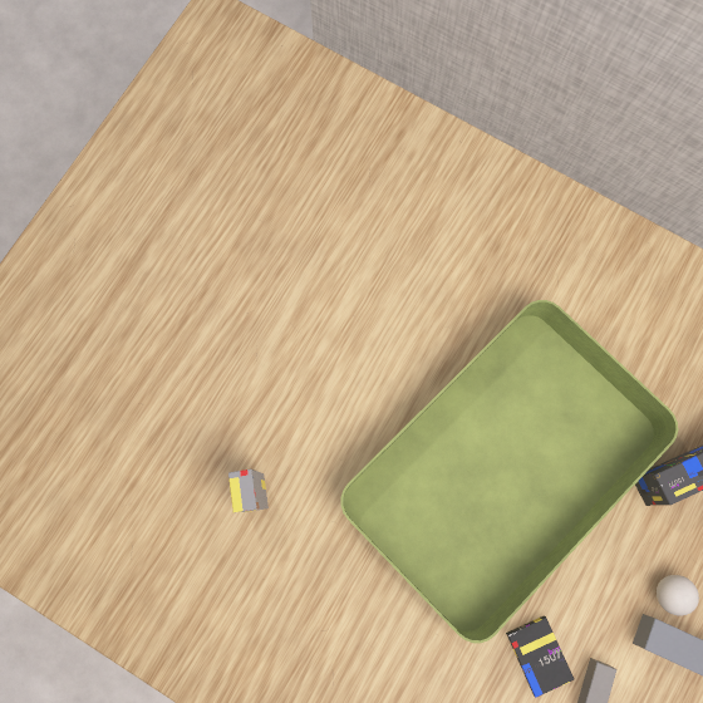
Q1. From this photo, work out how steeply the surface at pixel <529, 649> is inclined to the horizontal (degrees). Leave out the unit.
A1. 0

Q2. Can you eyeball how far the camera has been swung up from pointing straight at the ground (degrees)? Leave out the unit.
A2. 12

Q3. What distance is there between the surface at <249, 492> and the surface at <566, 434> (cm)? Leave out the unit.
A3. 38

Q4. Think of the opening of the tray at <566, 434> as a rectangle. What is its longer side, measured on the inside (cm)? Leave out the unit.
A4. 33

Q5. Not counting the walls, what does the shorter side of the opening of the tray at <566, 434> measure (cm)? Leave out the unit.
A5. 21

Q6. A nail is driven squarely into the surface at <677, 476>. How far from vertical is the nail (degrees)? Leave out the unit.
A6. 0

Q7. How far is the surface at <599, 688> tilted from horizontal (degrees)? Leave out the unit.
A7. 0

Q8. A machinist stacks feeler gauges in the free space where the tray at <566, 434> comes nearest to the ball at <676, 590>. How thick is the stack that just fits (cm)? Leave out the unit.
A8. 10

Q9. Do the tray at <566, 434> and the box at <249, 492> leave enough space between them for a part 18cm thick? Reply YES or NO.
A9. NO

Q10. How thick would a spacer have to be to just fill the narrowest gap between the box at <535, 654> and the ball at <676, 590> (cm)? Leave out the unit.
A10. 12

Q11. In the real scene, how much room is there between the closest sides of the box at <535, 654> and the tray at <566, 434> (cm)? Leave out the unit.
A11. 2

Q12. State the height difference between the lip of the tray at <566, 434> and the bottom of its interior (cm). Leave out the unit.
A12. 6

